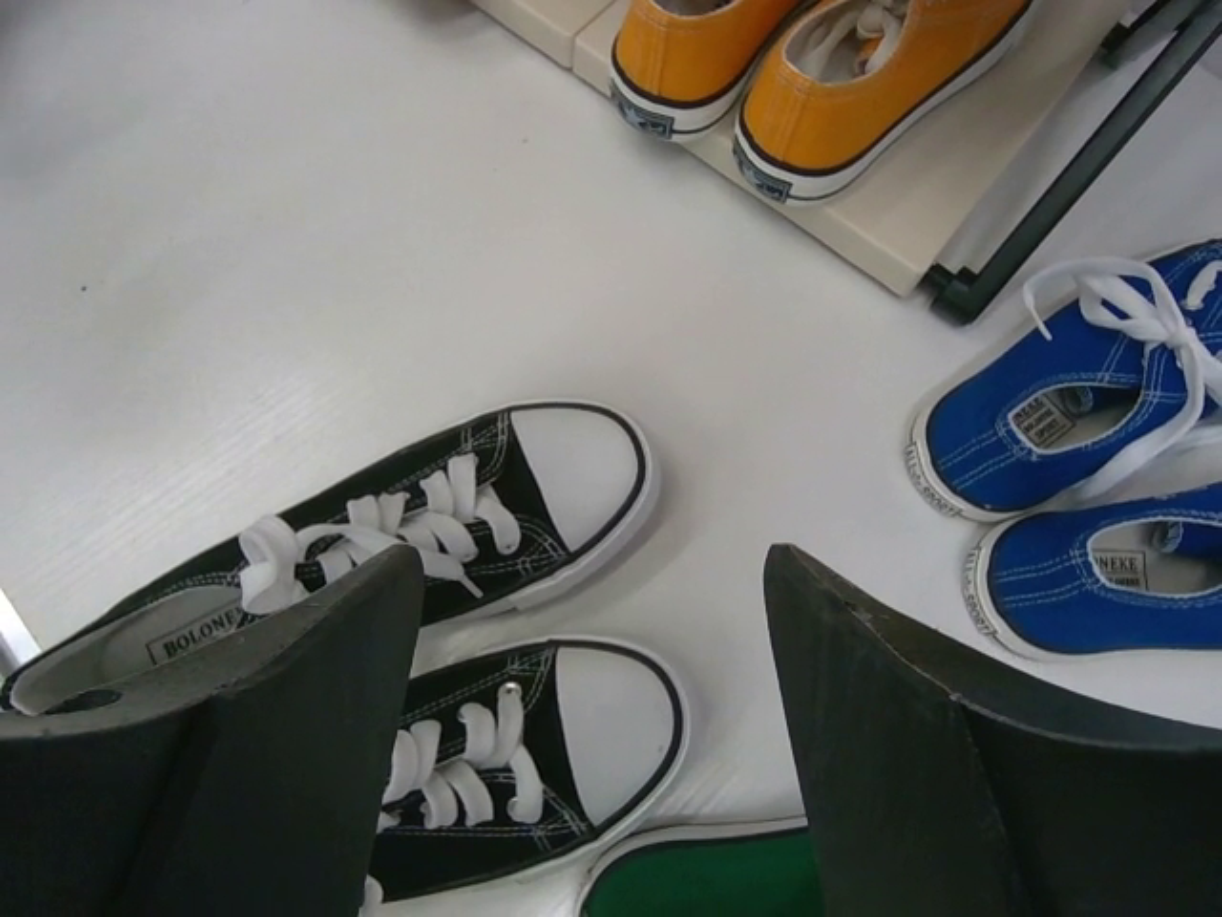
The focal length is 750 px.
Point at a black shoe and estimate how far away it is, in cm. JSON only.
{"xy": [537, 749], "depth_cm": 28.1}
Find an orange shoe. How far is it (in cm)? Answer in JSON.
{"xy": [902, 52], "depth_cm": 34.3}
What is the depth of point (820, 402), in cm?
38.0
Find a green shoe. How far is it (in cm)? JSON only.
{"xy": [694, 870], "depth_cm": 27.9}
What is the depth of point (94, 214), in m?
0.390
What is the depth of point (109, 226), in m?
0.388
